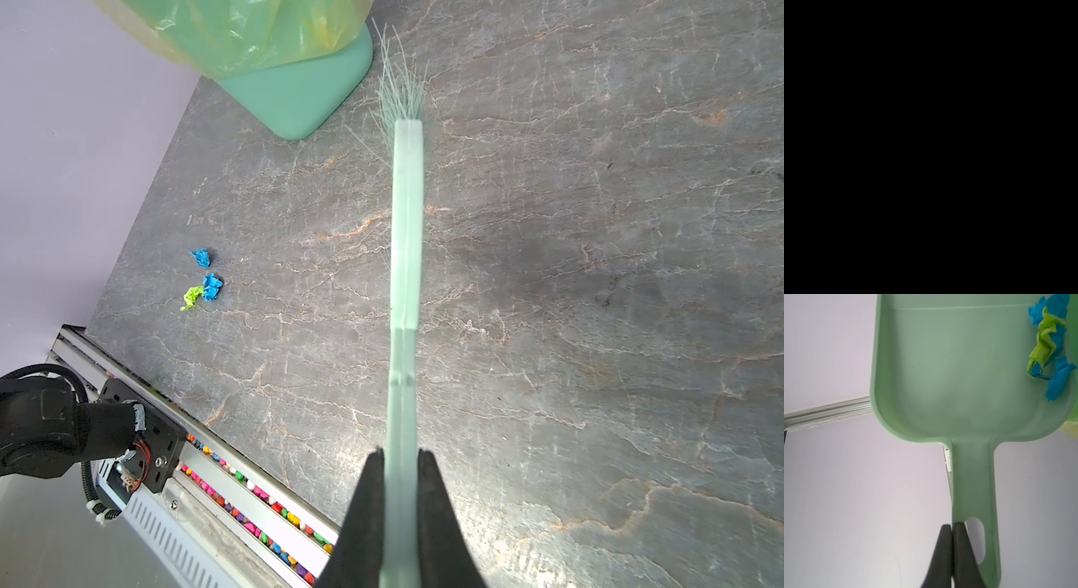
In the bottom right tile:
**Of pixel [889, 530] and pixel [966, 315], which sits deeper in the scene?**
Pixel [889, 530] is deeper.

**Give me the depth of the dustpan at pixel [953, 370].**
Maybe 13.9 cm.

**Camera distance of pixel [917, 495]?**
About 47.5 cm.

